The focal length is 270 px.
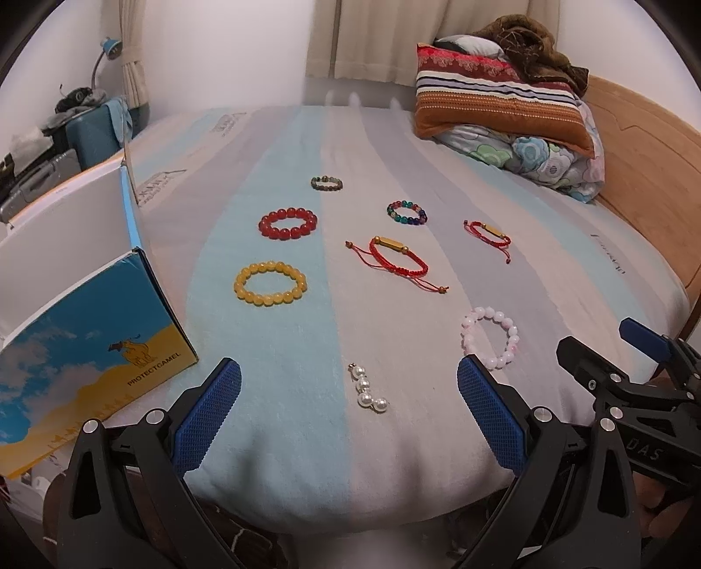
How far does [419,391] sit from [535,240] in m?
0.38

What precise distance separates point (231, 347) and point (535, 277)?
387 millimetres

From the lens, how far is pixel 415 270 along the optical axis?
0.30 m

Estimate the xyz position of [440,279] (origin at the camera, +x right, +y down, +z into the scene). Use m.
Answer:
(0.103, -0.009, 0.292)

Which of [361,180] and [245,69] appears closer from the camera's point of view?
[361,180]

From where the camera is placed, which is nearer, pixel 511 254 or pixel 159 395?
pixel 159 395

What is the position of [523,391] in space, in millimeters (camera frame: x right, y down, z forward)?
(162, 96, 198)

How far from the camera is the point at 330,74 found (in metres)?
0.87

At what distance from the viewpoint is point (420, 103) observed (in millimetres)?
763

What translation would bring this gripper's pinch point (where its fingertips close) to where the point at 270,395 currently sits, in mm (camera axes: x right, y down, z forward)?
(-58, 46, 55)

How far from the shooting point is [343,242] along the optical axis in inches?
12.74

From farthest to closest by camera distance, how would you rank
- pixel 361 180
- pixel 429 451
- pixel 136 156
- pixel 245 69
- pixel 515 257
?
1. pixel 245 69
2. pixel 136 156
3. pixel 361 180
4. pixel 515 257
5. pixel 429 451

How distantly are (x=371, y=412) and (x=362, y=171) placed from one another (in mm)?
480

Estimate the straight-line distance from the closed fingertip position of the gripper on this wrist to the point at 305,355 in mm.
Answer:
93

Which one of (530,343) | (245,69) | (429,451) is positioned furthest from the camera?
(245,69)

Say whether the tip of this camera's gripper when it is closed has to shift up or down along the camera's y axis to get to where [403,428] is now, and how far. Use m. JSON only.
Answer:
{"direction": "down", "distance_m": 0.069}

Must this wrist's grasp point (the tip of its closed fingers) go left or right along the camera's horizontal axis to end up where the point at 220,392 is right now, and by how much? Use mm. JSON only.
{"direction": "left", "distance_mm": 48}

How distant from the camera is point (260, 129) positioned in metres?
0.77

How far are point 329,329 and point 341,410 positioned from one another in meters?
0.07

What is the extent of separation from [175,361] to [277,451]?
10.5cm

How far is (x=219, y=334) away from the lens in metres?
0.22

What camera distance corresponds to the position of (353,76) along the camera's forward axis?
886 mm

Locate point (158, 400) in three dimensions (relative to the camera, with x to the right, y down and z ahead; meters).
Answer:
(-0.153, 0.091, 0.163)

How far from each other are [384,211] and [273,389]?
0.30 m

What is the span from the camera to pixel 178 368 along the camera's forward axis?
0.18 metres

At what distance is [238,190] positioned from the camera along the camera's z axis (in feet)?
1.38

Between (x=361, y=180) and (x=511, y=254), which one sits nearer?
(x=511, y=254)
